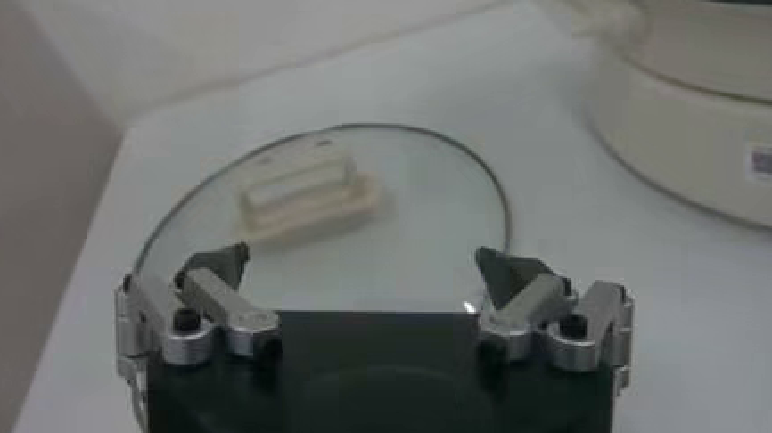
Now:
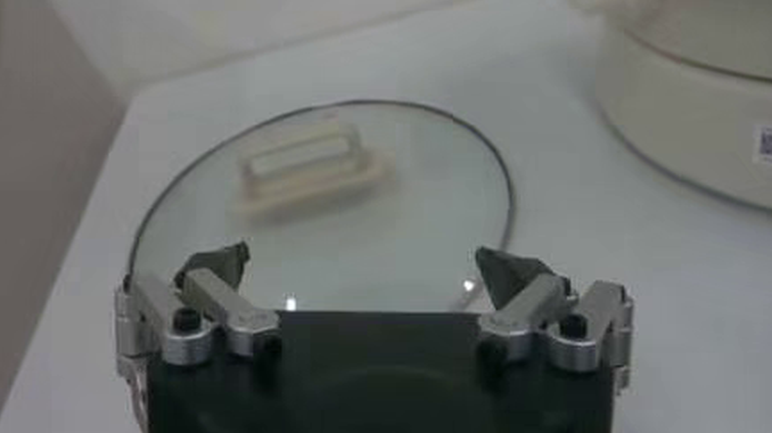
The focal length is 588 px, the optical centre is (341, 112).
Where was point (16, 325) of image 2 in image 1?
[18, 356]
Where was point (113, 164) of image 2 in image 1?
[111, 195]
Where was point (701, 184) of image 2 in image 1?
[697, 202]
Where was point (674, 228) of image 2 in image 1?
[672, 248]
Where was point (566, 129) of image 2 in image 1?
[561, 148]
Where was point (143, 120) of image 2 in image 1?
[140, 148]
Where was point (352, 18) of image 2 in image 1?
[345, 40]
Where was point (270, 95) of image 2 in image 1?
[266, 120]
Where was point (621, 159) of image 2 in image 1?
[616, 178]
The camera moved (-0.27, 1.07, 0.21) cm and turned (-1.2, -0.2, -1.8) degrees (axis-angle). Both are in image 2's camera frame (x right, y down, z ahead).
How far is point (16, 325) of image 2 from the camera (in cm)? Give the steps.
Match in image 1: (18, 356)
Lens distortion: small
With the camera's turn undone = (18, 356) rotated by (1.2, 0.2, 1.8) degrees = (16, 331)
Parallax in y = 331 − 325 = 6 px, too small to triangulate
Estimated depth ≈ 88.5 cm
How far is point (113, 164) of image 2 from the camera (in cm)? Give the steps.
Match in image 1: (111, 195)
Lens distortion: small
With the camera's turn undone = (111, 195) rotated by (1.2, 0.2, 1.8) degrees = (112, 175)
Parallax in y = 175 − 164 = 11 px
Pixels from centre = 175 − 112 = 63 px
Depth = (focal length × move down − pixels from centre × move ahead) ÷ parallax = (588 × 1.07 − 63 × 0.21) ÷ 11 = (629.16 − 13.23) ÷ 11 = 615.93 ÷ 11 = 56.0 cm
